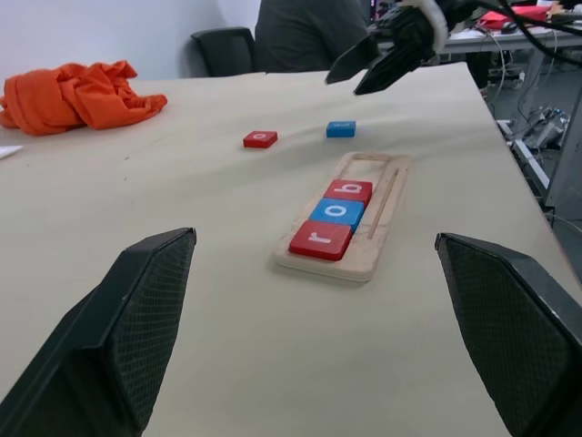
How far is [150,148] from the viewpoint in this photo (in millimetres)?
405

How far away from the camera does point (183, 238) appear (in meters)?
0.09

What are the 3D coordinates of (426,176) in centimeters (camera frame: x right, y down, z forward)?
(10.8, -3.6, 28.0)

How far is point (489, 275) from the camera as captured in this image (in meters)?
0.08

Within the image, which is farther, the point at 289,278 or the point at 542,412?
the point at 289,278

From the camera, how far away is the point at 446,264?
0.324 feet

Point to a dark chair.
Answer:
(228,50)

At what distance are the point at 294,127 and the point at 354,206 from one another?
0.22 metres

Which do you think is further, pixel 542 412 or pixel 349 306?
pixel 349 306

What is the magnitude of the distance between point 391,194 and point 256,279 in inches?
4.53

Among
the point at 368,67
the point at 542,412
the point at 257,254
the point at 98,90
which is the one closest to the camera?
the point at 542,412

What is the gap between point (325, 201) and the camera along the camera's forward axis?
0.24 metres

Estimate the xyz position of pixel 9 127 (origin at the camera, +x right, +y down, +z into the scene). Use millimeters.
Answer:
(-431, -145, 541)

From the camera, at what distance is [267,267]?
201mm

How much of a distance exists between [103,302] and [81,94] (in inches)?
20.08

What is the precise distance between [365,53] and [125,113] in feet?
1.07

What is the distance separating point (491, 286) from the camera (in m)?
0.08

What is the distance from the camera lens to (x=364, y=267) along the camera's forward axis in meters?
0.18
